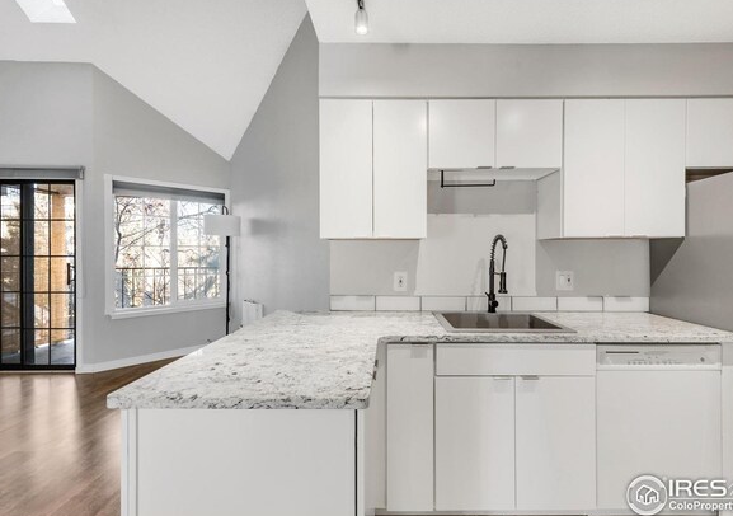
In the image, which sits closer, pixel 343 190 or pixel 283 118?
pixel 343 190

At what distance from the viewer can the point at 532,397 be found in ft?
6.05

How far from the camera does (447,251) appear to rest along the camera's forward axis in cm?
254

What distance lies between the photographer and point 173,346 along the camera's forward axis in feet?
16.1

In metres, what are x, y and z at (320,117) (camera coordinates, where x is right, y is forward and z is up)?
(-0.24, 2.30, 0.73)

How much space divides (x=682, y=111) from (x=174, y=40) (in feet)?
12.8

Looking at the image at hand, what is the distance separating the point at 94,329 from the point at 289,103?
2.95 m

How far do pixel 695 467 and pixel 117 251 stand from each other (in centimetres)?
504

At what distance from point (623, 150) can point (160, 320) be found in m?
4.57

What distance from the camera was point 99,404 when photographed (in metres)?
3.46

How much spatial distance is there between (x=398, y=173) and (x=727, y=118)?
5.58 feet

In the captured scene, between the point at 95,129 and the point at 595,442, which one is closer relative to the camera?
the point at 595,442

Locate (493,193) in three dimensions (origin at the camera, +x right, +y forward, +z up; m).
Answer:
(0.74, 2.52, 0.37)

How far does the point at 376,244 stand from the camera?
101 inches

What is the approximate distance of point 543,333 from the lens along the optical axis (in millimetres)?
1867

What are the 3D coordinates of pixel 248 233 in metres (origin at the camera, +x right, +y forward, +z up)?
(-1.32, 4.93, 0.28)

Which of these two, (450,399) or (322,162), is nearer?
(450,399)

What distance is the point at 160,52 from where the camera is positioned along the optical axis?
4055mm

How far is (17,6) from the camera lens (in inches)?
150

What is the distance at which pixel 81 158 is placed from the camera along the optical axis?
14.1ft

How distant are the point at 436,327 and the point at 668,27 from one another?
185 centimetres

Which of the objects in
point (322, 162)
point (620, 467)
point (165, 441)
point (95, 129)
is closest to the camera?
point (165, 441)

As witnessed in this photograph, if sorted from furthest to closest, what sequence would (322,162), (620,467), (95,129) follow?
(95,129) > (322,162) > (620,467)
